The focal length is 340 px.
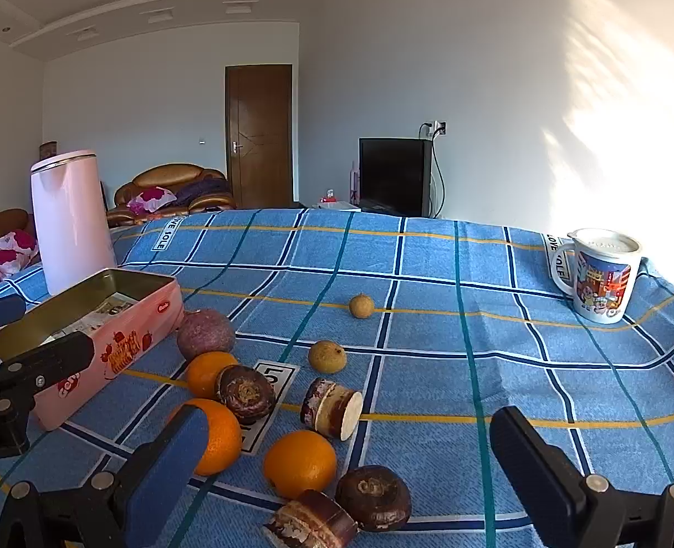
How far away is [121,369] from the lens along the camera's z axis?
9.85 inches

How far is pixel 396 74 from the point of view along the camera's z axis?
6.345 ft

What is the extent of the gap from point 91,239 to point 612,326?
2.390 ft

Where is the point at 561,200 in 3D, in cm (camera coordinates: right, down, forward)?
(81.5, -29.3, 103.8)

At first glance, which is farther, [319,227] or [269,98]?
[269,98]

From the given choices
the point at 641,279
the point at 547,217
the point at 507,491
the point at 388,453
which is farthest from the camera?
the point at 547,217

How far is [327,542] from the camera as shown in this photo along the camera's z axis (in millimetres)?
108

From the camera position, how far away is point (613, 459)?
147 mm

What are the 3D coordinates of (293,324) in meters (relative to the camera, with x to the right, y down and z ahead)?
(-0.043, 0.049, 0.329)

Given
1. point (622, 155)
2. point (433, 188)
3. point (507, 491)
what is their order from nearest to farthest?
point (507, 491), point (622, 155), point (433, 188)

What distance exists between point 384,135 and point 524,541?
7.833 ft

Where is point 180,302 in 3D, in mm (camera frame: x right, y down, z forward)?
(-162, 26, 326)

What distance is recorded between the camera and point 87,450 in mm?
164

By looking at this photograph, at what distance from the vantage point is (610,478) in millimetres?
134

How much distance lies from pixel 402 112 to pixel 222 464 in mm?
2165

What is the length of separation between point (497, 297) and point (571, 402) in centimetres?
19.2

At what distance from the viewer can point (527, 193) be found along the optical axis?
1.19 m

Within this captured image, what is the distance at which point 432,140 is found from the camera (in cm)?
154.2

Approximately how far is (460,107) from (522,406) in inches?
63.93

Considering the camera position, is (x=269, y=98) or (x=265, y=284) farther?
(x=269, y=98)

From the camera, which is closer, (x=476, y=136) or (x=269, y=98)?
(x=476, y=136)

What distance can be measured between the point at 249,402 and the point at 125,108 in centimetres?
452.8

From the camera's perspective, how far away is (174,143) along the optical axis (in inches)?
144.68
